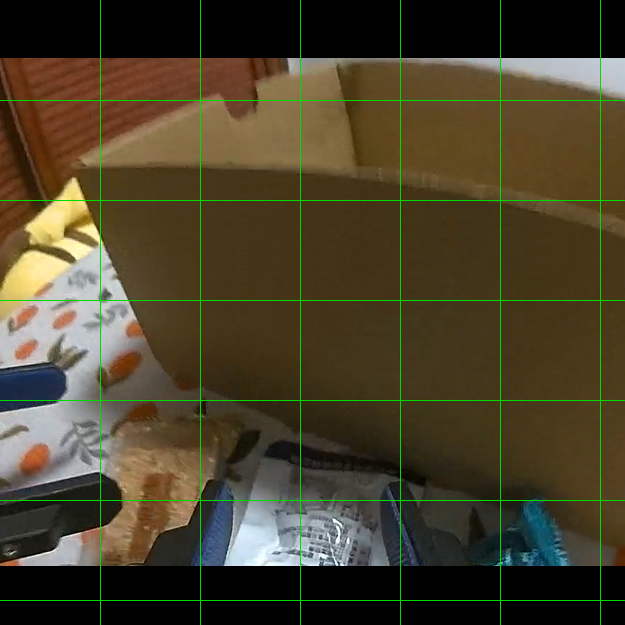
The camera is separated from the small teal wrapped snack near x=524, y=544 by 4.7 inches.
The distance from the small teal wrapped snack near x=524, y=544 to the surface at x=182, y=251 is 6.0 inches.
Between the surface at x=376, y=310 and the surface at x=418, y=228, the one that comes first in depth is the surface at x=418, y=228.
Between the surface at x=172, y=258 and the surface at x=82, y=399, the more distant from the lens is the surface at x=82, y=399.
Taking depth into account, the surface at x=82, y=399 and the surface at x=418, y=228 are 8.1 inches apart.
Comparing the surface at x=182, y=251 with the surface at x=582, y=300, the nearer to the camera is the surface at x=582, y=300.
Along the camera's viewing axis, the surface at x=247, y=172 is 4.3 inches out.
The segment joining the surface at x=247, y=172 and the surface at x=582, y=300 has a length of 3.4 inches.
